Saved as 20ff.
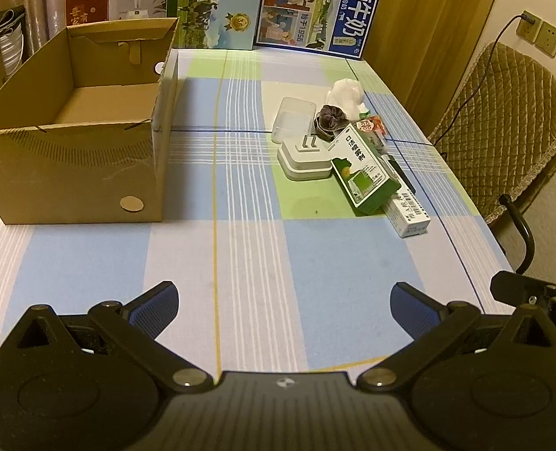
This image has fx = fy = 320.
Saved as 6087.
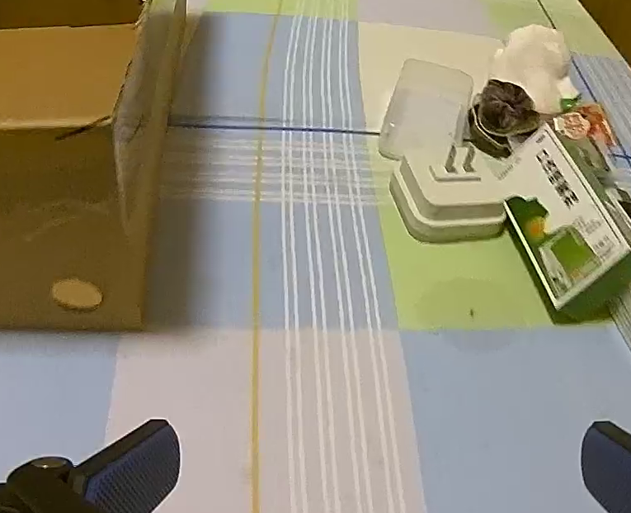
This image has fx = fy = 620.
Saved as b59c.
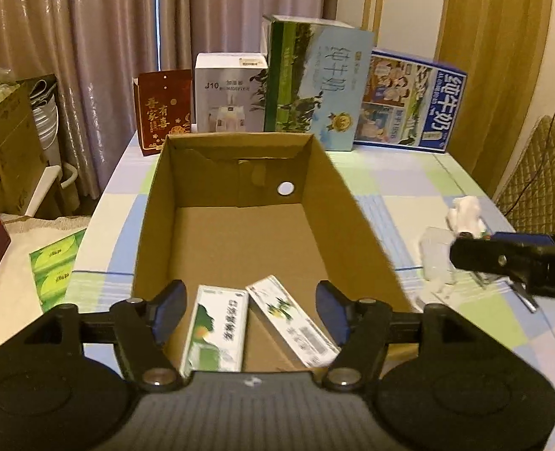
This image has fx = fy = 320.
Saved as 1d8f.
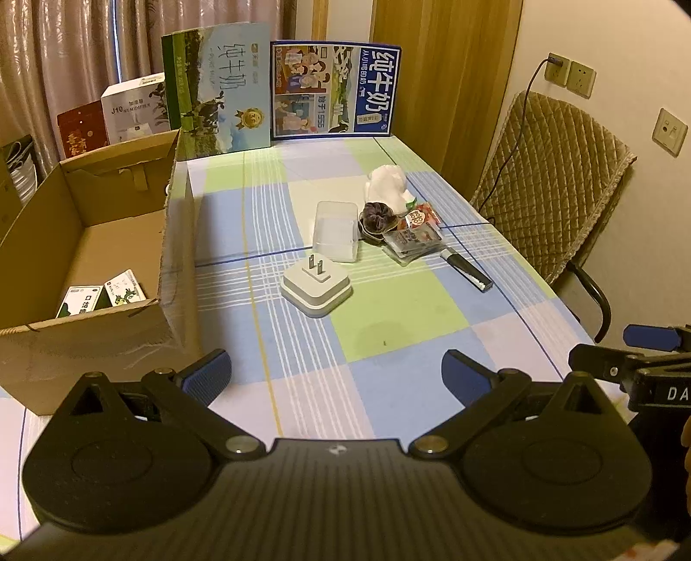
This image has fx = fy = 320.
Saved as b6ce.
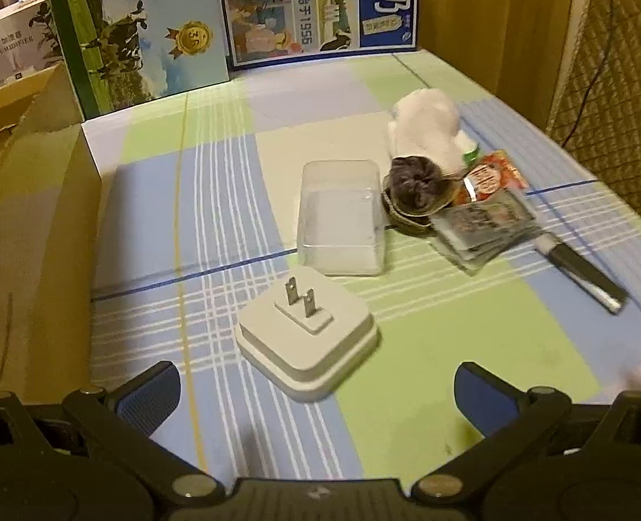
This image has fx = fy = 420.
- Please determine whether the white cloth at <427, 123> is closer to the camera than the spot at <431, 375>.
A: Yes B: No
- B
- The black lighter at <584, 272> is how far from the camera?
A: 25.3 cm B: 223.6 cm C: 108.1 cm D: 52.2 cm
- A
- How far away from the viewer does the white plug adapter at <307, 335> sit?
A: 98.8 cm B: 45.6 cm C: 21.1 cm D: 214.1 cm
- C
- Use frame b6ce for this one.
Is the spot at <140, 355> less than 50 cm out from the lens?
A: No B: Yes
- B
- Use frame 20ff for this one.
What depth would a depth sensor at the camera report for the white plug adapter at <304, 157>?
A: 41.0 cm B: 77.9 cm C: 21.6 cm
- A
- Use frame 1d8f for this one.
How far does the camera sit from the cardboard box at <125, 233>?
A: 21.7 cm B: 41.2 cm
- B
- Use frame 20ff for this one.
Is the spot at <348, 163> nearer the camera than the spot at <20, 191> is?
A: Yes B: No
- B
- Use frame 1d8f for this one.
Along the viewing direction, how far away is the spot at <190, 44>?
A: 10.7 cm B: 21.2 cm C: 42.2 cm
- C
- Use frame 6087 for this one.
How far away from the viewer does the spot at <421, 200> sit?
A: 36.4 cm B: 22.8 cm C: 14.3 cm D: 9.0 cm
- A
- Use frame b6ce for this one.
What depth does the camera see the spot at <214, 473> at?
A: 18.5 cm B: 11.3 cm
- A
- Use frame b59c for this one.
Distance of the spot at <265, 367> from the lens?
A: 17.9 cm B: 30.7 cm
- B
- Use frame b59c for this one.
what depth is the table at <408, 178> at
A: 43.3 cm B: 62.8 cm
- B
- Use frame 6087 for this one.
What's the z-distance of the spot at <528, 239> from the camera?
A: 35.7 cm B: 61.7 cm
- A
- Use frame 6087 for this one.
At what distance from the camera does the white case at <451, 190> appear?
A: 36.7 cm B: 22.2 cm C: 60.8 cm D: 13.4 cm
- A
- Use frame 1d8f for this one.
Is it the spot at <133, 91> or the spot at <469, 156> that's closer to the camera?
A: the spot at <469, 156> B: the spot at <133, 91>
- B
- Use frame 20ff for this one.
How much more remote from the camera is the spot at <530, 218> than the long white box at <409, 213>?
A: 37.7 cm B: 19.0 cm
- A
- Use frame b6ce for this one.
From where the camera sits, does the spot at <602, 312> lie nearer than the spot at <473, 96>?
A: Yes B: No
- A
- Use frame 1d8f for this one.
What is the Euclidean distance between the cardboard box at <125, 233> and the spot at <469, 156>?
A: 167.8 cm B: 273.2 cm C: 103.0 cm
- C
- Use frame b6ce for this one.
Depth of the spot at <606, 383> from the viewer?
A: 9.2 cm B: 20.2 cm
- B
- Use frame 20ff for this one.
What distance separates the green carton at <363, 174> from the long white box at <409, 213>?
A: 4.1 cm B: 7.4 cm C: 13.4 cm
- B
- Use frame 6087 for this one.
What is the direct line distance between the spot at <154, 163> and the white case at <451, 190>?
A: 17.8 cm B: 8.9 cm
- A
